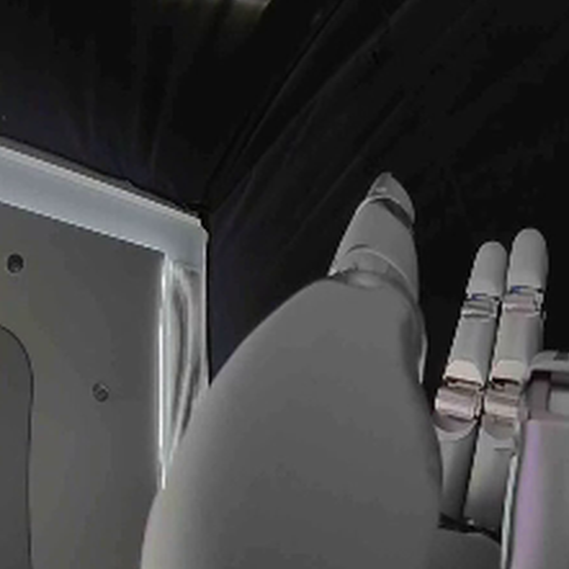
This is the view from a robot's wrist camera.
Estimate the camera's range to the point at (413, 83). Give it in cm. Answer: 72.6
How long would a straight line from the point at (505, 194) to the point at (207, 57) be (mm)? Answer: 1120
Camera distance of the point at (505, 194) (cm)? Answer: 49.4
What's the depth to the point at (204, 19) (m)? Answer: 1.116
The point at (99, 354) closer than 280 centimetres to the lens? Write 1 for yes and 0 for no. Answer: 1
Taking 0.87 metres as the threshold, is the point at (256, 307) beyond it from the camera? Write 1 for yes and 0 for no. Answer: 1
